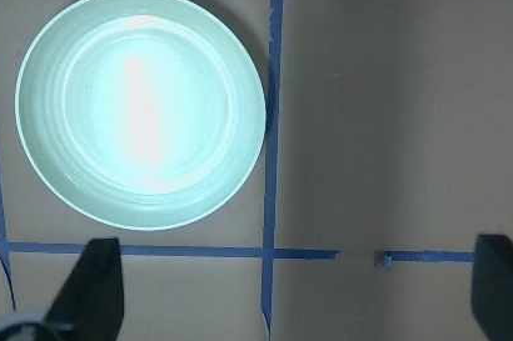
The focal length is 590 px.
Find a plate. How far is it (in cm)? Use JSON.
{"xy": [142, 110], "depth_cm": 47.7}
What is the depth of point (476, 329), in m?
0.540
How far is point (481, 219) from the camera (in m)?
0.508
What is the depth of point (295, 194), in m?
0.503
